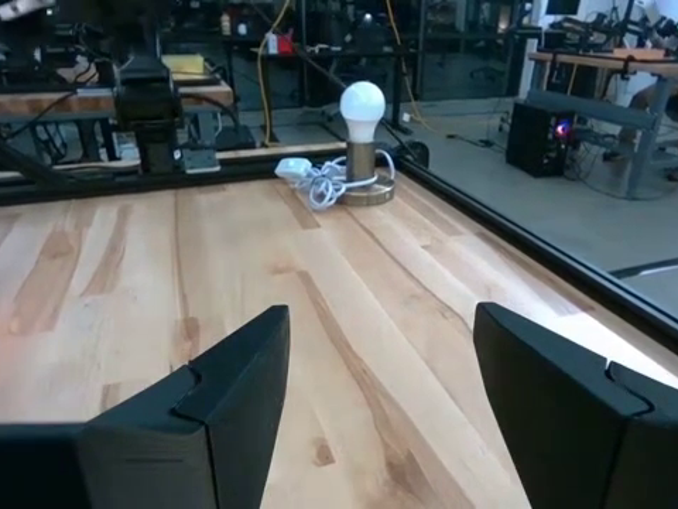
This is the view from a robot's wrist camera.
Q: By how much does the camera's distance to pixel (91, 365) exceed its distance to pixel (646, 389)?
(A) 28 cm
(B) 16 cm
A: A
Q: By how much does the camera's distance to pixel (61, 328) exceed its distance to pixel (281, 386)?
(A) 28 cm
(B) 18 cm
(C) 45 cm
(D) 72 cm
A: A
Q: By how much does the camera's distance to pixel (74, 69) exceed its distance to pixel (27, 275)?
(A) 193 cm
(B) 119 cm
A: B
